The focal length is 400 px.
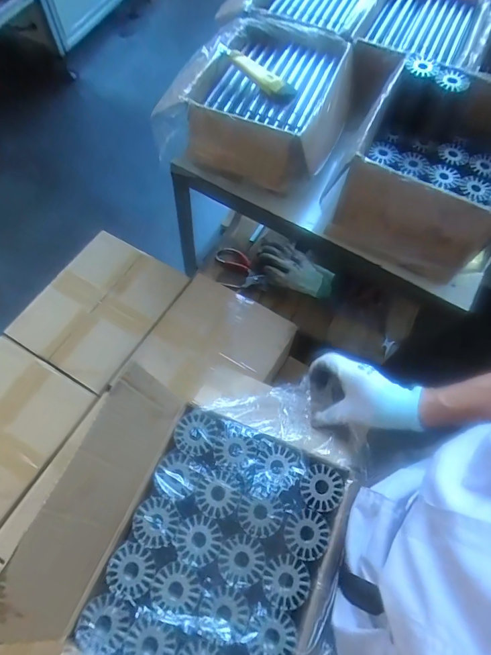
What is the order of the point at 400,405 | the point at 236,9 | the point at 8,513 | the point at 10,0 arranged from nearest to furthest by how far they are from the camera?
the point at 400,405 → the point at 8,513 → the point at 236,9 → the point at 10,0

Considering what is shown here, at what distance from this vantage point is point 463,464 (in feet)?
1.127

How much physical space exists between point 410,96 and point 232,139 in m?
0.280

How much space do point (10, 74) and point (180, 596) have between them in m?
1.909

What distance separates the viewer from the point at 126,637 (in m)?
0.414

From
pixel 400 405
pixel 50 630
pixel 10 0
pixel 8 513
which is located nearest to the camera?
pixel 50 630

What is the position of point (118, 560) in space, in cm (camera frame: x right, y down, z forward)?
(-14.1, 25.7, 44.3)

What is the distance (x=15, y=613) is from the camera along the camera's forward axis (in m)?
0.366

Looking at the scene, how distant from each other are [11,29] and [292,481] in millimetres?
1933

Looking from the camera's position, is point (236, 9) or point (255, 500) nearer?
point (255, 500)

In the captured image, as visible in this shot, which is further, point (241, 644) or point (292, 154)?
point (292, 154)

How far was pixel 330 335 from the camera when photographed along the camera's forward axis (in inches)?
40.06

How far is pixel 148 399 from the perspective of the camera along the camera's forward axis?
1.499 feet

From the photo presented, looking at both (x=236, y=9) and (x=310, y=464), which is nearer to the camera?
(x=310, y=464)

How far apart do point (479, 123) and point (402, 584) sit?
67.6 centimetres

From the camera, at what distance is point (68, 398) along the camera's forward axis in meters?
0.673

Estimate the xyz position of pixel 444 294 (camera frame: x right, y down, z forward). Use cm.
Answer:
(32.9, -5.5, 66.3)

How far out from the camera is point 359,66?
66.9 centimetres

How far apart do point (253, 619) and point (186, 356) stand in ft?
1.328

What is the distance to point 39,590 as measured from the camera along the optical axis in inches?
15.00

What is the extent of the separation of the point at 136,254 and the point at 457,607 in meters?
0.712

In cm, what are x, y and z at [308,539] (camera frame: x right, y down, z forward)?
(7.3, 24.4, 46.0)

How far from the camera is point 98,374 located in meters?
0.693
